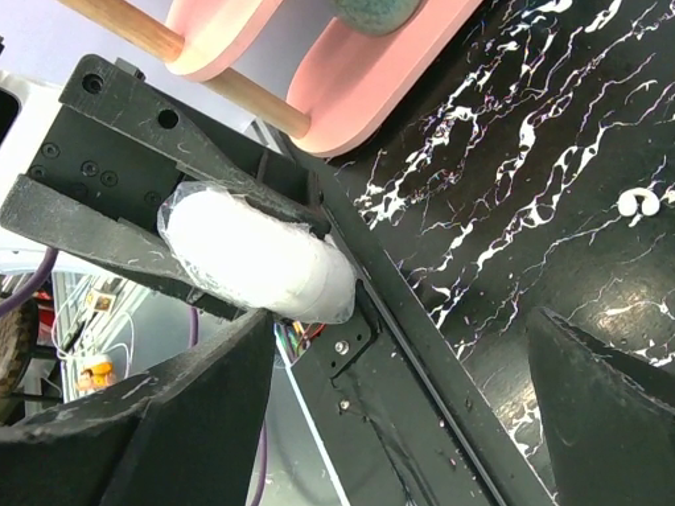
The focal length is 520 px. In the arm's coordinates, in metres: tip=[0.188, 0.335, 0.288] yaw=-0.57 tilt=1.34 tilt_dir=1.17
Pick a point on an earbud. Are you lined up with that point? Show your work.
Earbud: at (628, 202)
Where the gripper would land if lowered vertically: (638, 403)
Offset right in the picture ≈ 0.020 m
Offset up in the picture ≈ 0.143 m
Picture right, in the arm's axes = (cos(yaw), sin(yaw)) = (cos(-0.57), sin(-0.57)) = (0.842, -0.540)
Picture up, in the arm's axes = (-sin(yaw), cos(yaw)) = (0.540, 0.842)
Move = offset right × picture right + offset up × picture up = 0.020 × (0.842, -0.540) + 0.143 × (0.540, 0.842) = (0.094, 0.110) m
Target = tip + move = (0.188, 0.335) + (0.094, 0.110) = (0.282, 0.445) m
Length of the move = √(0.094² + 0.110²) = 0.145 m
Lined up (within 0.02 m)? 0.145 ≥ 0.02, so no
